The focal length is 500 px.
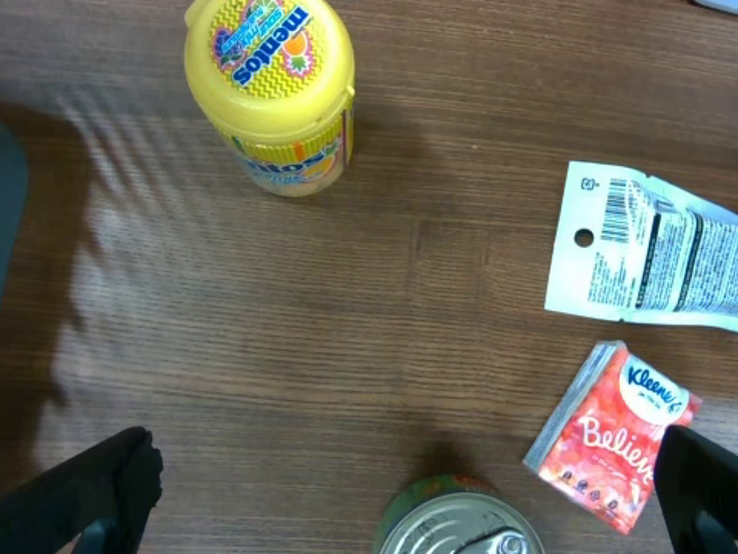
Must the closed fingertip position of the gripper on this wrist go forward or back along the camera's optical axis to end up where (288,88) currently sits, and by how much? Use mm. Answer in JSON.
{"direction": "forward", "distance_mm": 69}

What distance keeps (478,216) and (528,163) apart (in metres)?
0.040

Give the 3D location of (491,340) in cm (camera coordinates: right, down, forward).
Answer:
(6.2, 3.2, 24.9)

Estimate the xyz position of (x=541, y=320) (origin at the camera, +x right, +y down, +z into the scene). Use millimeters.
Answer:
(89, 23, 251)

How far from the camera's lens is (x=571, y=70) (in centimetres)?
26.7

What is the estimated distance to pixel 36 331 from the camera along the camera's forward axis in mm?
244

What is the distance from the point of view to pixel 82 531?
7.9 cm

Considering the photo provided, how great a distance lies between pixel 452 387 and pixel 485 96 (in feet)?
0.506

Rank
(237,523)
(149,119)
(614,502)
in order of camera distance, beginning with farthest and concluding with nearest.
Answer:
1. (149,119)
2. (237,523)
3. (614,502)

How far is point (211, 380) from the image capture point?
0.800ft

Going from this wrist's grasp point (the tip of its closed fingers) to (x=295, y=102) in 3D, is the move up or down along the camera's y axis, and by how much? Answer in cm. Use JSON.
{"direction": "up", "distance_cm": 9.1}

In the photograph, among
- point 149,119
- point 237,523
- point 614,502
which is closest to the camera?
point 614,502

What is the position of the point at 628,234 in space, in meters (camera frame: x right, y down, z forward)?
(0.131, -0.021, 0.241)

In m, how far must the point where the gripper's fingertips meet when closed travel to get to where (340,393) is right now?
0.153

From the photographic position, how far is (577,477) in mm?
214

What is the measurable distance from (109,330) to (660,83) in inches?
12.48

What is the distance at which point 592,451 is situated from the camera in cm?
21.4

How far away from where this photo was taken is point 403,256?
253 mm

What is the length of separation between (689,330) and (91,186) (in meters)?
0.314

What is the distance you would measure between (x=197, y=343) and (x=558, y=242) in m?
0.188

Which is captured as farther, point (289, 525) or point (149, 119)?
point (149, 119)

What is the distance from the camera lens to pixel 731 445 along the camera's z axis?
245 mm

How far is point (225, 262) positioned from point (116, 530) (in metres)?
0.173

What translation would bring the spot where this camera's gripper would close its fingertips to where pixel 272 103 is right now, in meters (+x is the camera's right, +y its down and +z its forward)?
(-0.037, -0.090, 0.069)

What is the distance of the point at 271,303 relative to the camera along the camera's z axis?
0.816 ft

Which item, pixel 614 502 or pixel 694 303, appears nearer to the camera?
pixel 614 502

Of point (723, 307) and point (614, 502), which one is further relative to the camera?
point (723, 307)
